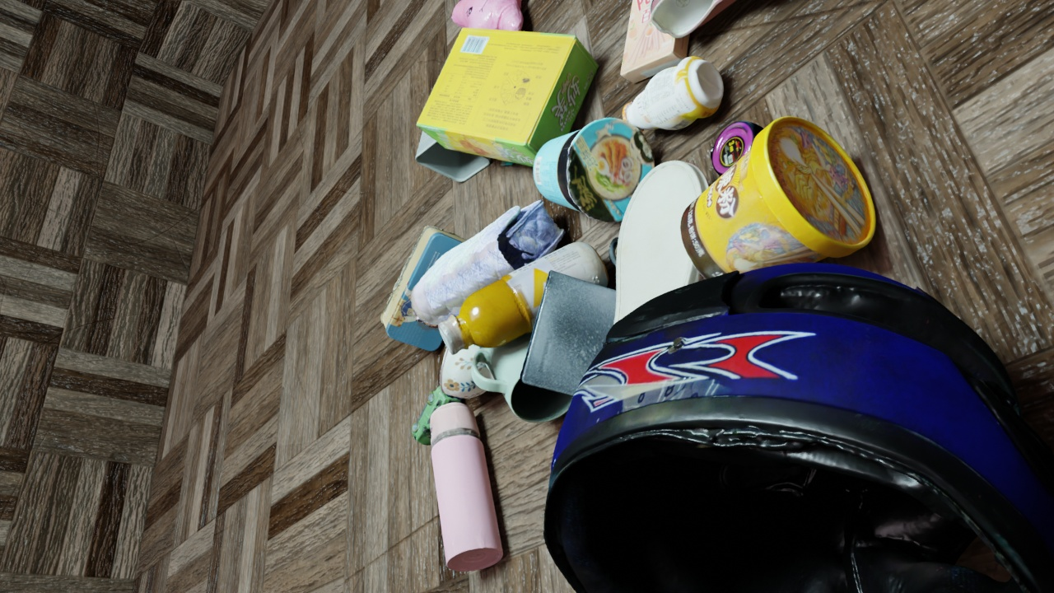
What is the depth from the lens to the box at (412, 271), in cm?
108.3
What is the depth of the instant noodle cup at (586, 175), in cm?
85.5
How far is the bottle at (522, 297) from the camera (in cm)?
81.8
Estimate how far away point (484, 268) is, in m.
0.904
